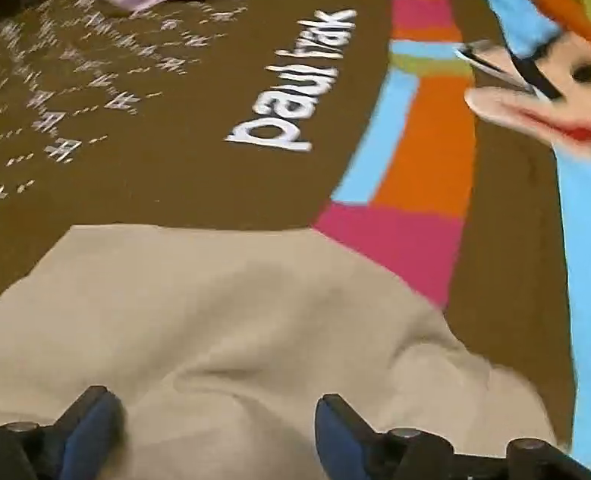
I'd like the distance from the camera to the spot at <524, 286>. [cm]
28.5 cm
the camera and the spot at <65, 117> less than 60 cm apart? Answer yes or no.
yes
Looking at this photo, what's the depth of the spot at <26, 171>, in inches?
16.0 in
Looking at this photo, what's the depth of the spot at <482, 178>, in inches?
15.1 in
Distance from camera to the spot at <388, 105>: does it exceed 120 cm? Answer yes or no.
no
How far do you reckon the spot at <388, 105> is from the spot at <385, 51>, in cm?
15.0 cm
